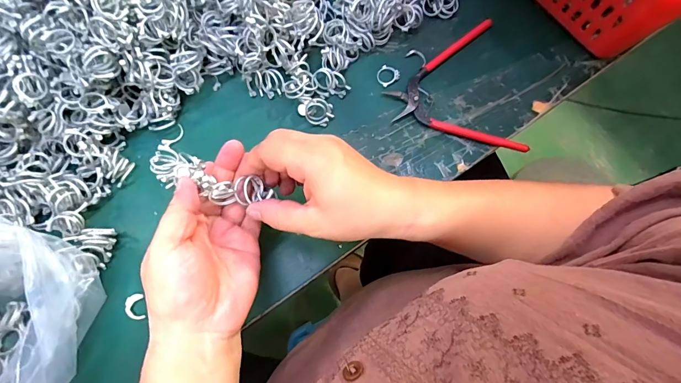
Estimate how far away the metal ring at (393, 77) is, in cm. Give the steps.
Edge pixels: (397, 69), (382, 86)
Real span across the line of sight ≈ 2.4 cm
Span in the image = √((397 − 382)² + (86 − 69)²) = 23 px
Focal length ≈ 350 px
Depth = focal length × real span / span in the image = 350 × 2.4 / 23 = 36.5 cm
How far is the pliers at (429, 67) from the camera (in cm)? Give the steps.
Edge pixels: (486, 18), (524, 152)
Real span across the line of sight ≈ 14.4 cm
Span in the image = √((524 − 486)² + (152 − 18)²) = 139 px
Depth = focal length × real span / span in the image = 350 × 14.4 / 139 = 36.3 cm
